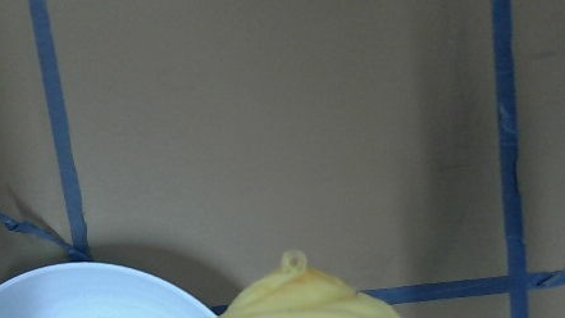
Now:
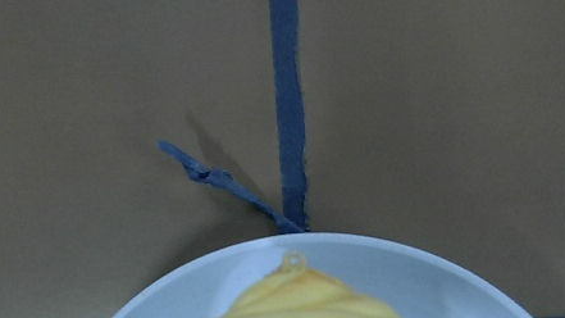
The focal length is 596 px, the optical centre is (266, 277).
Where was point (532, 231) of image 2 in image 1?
[229, 254]
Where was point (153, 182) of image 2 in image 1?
out of view
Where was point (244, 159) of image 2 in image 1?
[44, 214]
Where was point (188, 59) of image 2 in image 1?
[3, 151]
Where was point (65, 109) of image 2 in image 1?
out of view
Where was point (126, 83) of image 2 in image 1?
out of view
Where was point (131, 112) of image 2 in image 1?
out of view
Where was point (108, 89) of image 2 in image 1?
out of view
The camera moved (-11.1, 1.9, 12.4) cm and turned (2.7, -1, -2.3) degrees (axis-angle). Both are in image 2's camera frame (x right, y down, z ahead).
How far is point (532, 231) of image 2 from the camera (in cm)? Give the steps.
Same point in image 1: (229, 254)
Lens distortion: small
With the camera's turn undone = (229, 254) rotated by (-2.7, 1, 2.3) degrees = (240, 281)
Disparity in x = 240 − 532 = -292 px
Pixels from centre = 240 − 266 = -26 px
Depth = (focal length × move right − pixels from centre × move ahead) / disparity = (596 × (-11.1) − (-26) × 12.4) / (-292) = (-6615.6 − (-322.4)) / (-292) = -6293.2 / (-292) = 21.6 cm
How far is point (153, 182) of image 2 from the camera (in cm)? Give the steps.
Same point in image 1: out of view, so can't triangulate
Estimated depth ≈ 22.5 cm
